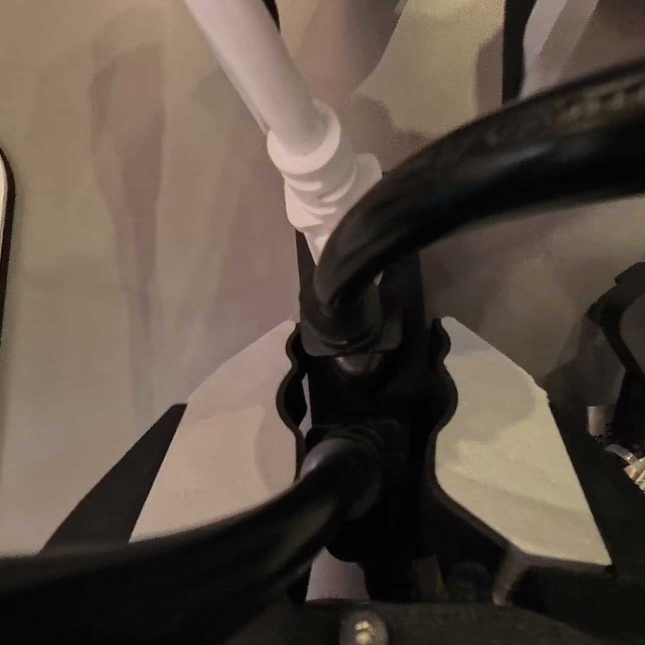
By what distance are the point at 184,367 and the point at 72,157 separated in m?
0.097

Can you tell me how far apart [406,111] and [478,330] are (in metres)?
0.085

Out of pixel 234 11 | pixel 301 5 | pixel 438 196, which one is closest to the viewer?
pixel 438 196

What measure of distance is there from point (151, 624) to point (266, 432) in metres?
0.047

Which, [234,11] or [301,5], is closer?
[234,11]

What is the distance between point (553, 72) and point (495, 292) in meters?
0.069

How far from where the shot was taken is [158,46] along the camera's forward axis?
178mm

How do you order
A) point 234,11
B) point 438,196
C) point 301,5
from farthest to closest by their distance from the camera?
1. point 301,5
2. point 234,11
3. point 438,196

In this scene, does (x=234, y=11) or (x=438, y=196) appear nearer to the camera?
(x=438, y=196)

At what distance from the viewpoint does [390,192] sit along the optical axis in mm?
41

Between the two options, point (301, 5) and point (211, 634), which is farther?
point (301, 5)

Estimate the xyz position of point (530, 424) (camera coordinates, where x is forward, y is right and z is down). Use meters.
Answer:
(0.079, 0.045, 0.022)

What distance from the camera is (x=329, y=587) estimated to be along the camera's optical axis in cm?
13.9

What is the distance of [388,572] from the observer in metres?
0.106

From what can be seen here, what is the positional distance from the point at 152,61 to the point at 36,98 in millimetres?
51

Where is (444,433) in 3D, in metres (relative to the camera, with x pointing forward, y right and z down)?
(0.079, 0.026, 0.023)

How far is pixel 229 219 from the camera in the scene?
164mm

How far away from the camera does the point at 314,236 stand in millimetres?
95

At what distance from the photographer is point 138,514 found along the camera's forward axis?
0.069m

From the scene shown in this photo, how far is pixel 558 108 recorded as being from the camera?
0.031 metres

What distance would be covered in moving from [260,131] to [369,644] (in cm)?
16.5

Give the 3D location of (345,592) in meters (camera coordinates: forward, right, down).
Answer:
(0.137, 0.009, 0.098)

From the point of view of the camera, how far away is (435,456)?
0.073m
